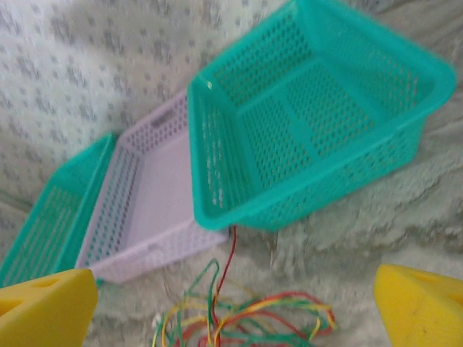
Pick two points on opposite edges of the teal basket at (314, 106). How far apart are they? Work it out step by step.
Actual size: about 26.1 cm
Edge pixels: (192, 163), (417, 46)
Size in the image = sqrt((417 - 192)^2 + (163 - 46)^2) = 254 px
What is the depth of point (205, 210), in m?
0.302
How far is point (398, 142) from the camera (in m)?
0.257
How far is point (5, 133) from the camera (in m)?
0.658
